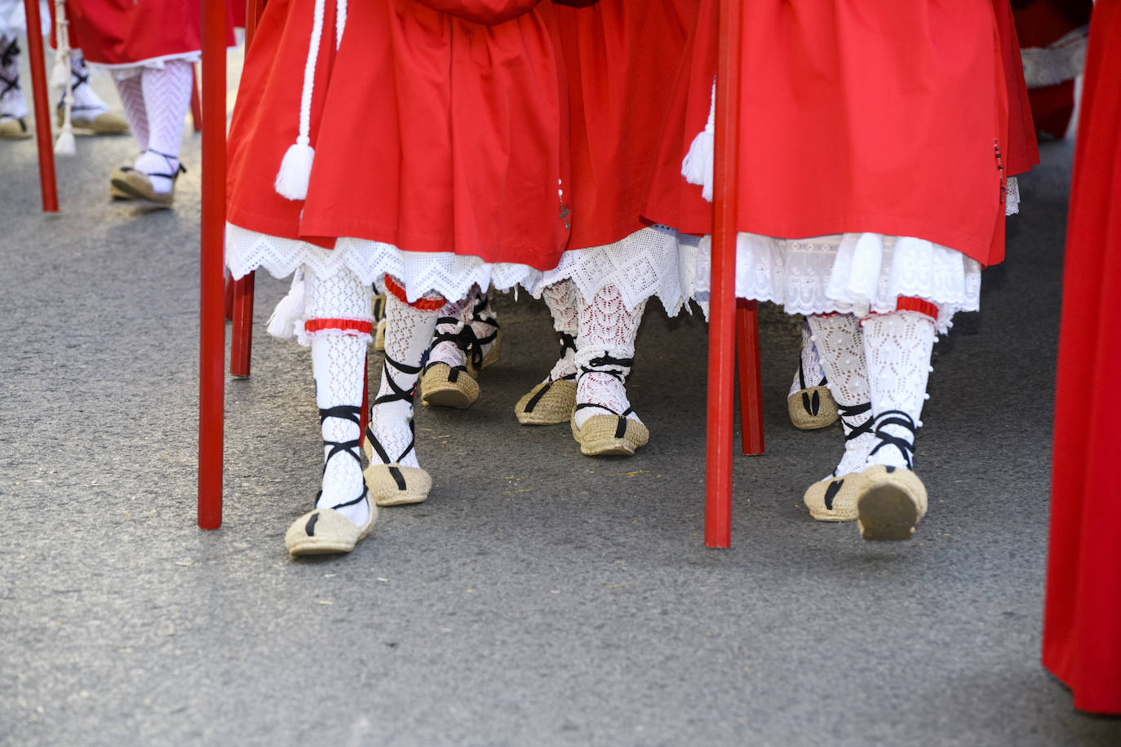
the jute sole sandal at x=325, y=532 depth value (feet) ... 10
measured depth of the espadrille sandal at x=388, y=470 (feet) ... 11
camera depth of the white lace stocking at x=338, y=386 (feet) ... 10
the espadrille sandal at x=388, y=470 → the jute sole sandal at x=325, y=532 length (feet) ... 1
camera depth of the white lace petticoat at x=374, y=263 (feet) ... 10
the surface at x=592, y=35/the surface at x=922, y=602 farther from lens ... surface at x=592, y=35
viewer distance to the surface at x=345, y=255 (feet) ... 10
camera depth of the surface at x=938, y=626 (feet) ... 9
